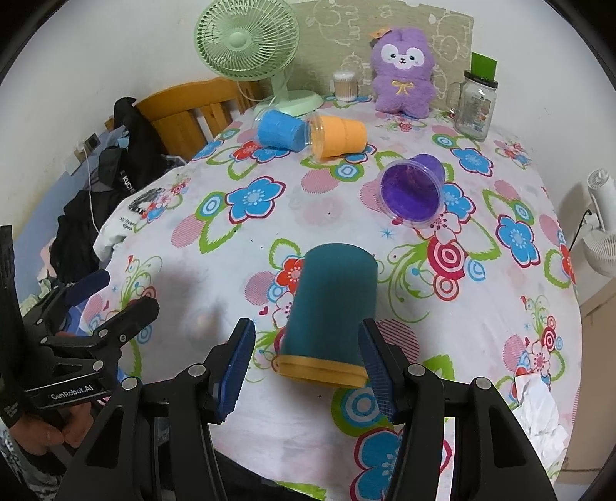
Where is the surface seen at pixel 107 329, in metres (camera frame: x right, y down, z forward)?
(-0.118, 0.039, 0.100)

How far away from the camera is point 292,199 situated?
11.83 inches

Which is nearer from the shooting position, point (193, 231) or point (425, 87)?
point (193, 231)

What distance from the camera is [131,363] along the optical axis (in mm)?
208

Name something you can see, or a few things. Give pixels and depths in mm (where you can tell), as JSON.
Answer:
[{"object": "teal cup", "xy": [330, 308], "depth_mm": 139}, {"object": "green fan", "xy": [248, 42]}, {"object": "purple cup", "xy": [412, 192], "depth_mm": 269}, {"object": "counter", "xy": [481, 339], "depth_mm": 171}]

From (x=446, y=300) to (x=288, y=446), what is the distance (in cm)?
19.5

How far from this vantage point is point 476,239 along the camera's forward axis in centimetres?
22.7

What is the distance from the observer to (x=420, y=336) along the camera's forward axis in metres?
0.187

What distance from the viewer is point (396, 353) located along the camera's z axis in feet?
0.253

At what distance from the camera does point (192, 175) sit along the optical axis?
0.385m

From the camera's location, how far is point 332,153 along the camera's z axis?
0.316m

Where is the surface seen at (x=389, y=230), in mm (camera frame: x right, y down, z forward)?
(94, -38, 252)

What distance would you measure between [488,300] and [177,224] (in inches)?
16.29

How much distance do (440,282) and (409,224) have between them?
7.8 centimetres

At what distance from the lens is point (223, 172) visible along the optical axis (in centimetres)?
36.9

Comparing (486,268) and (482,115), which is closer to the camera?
(486,268)

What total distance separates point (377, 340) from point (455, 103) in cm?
61.9
